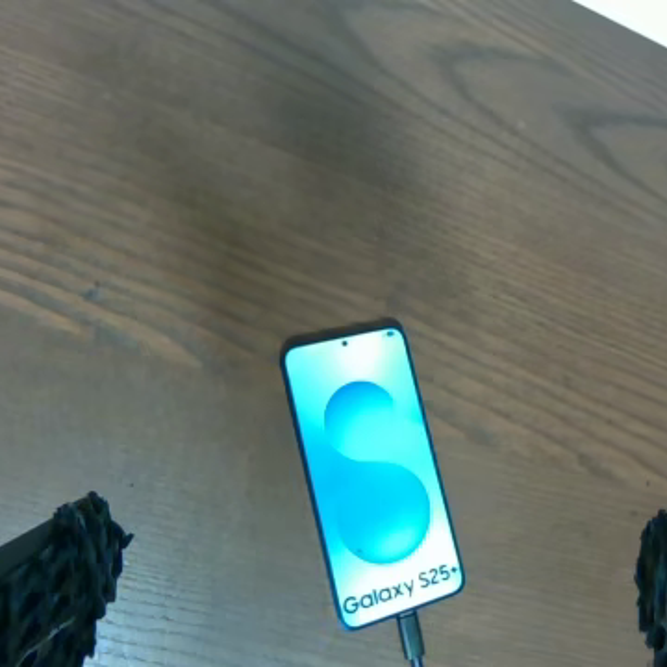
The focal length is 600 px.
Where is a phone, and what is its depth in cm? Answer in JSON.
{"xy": [371, 471], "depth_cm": 33.5}
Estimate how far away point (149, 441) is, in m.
0.312
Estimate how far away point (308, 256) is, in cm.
35.7
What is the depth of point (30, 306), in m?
0.307
